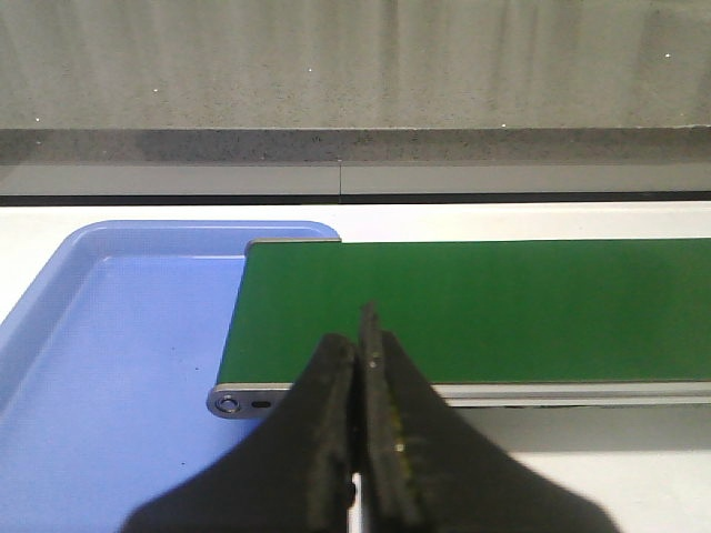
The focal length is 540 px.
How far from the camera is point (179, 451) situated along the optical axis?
36.6 centimetres

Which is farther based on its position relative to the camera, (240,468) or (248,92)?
(248,92)

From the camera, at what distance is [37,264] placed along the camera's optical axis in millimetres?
534

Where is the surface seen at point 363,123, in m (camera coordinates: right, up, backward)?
(0.008, 0.129, -0.595)

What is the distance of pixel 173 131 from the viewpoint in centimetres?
58.0

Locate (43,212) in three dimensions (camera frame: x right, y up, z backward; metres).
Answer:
(-0.349, 0.033, -0.613)

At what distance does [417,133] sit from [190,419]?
0.363 m

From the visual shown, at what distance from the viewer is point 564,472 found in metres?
0.355

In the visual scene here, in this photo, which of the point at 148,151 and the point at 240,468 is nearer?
the point at 240,468

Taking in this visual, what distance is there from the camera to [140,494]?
1.120 ft

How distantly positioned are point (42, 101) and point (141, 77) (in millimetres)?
116

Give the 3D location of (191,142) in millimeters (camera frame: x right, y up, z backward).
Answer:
(-177, 107, -588)

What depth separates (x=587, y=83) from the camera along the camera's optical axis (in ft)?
2.275

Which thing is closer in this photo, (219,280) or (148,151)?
(219,280)

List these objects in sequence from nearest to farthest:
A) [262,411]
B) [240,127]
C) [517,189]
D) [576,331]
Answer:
[262,411], [576,331], [240,127], [517,189]

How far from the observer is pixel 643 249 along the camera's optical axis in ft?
1.473

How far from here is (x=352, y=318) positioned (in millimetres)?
383

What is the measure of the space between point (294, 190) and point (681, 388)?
42.6 centimetres

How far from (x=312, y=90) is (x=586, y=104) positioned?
32.7cm

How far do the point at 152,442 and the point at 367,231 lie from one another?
0.301 metres

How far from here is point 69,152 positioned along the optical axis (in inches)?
23.38

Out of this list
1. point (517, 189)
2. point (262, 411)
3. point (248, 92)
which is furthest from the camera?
point (248, 92)

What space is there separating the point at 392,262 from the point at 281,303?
9.7 centimetres
